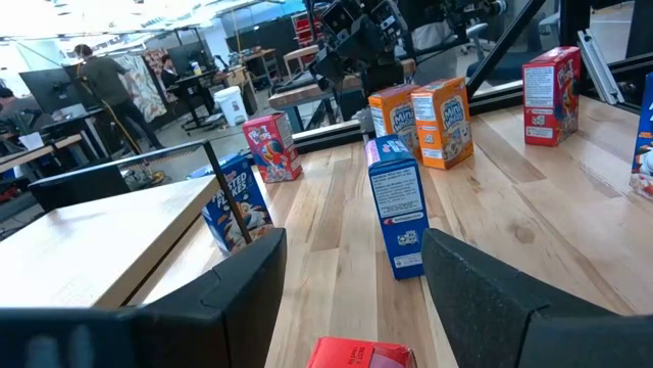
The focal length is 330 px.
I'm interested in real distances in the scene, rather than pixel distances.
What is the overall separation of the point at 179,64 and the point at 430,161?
4.48m

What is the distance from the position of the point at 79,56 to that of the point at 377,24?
4196 millimetres

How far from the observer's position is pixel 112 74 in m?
3.52

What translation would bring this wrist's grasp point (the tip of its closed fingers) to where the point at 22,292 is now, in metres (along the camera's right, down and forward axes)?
(-0.191, 0.044, 0.085)

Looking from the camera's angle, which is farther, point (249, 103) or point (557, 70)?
point (249, 103)

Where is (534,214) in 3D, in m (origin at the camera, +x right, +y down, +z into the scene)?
(0.225, 0.030, 0.359)

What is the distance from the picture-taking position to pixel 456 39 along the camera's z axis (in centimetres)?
169.1

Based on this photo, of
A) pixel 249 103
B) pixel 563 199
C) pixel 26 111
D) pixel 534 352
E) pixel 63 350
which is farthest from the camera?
pixel 249 103

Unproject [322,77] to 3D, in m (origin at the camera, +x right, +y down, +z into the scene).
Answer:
(-0.010, -0.191, 0.577)

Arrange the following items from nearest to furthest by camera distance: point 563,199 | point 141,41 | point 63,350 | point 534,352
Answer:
point 63,350
point 534,352
point 563,199
point 141,41

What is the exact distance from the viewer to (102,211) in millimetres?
295

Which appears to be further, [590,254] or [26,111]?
[26,111]

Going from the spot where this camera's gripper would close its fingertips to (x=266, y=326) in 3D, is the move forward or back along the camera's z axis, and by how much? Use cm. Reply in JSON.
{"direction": "back", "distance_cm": 2.6}

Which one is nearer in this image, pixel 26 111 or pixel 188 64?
pixel 26 111

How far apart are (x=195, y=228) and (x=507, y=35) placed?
2.194 ft

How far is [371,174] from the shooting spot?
278mm

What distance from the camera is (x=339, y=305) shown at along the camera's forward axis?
0.32 metres

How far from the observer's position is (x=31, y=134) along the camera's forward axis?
2880 millimetres

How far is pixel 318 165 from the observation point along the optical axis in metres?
0.68

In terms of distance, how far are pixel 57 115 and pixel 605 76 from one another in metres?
4.37

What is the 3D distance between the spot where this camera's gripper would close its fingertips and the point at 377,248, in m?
0.28

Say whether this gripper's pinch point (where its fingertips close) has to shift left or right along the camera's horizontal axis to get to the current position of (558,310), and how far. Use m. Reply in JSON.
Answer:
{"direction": "right", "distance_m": 0.031}

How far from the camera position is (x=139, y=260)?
0.20m

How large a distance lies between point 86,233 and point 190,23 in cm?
466.5

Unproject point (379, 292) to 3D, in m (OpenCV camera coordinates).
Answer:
(0.049, 0.103, 0.320)

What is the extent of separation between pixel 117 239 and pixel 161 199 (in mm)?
58

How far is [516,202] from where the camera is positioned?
1.266 ft
